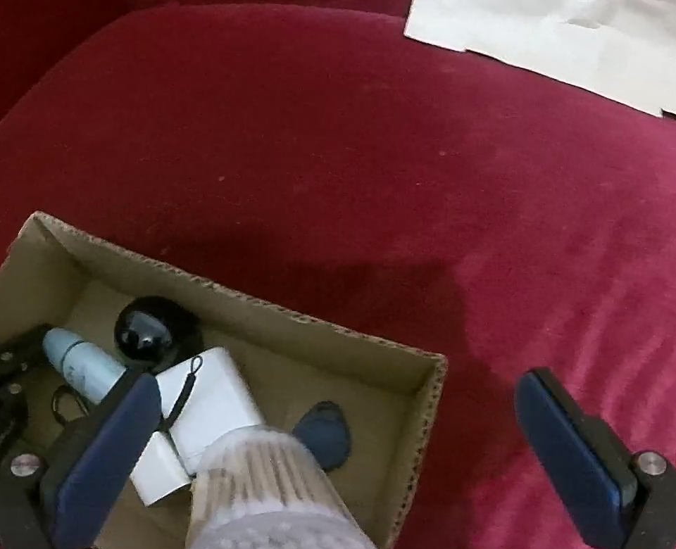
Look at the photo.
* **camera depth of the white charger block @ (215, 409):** 18.2 centimetres
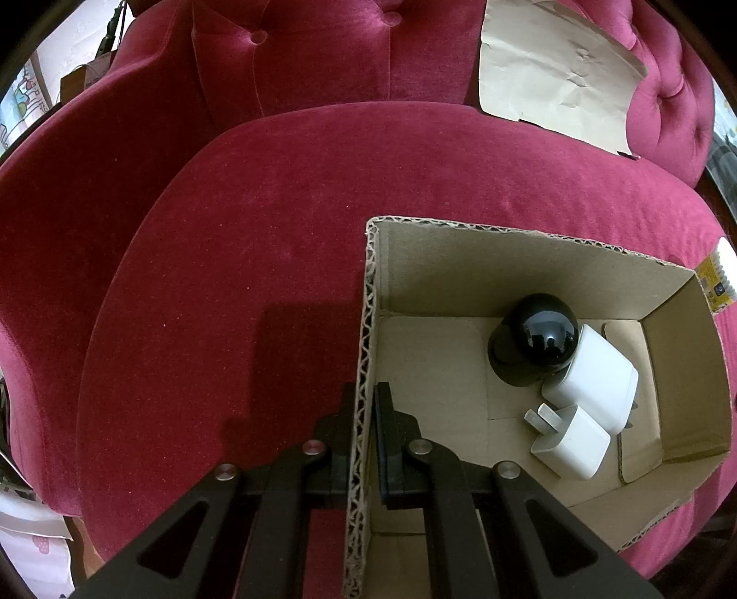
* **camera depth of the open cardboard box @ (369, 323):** 7.9 centimetres
